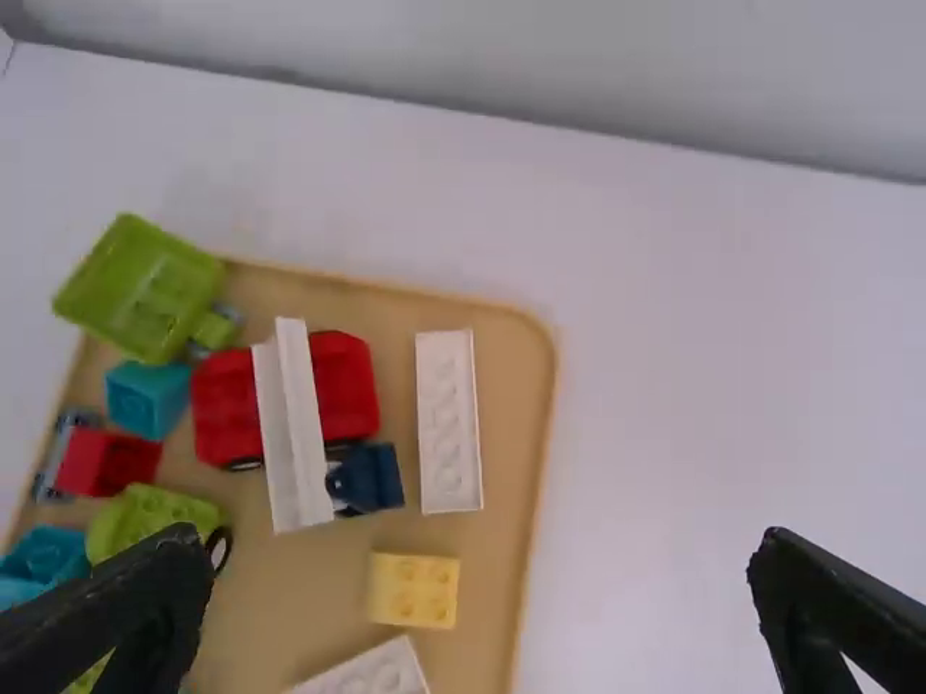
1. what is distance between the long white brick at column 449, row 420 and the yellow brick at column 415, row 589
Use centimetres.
9
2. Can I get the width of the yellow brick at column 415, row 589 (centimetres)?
4
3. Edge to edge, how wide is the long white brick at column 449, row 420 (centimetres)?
3
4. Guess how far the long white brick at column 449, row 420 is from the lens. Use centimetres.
30
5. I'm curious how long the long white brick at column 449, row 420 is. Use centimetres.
10
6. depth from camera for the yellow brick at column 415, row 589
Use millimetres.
272
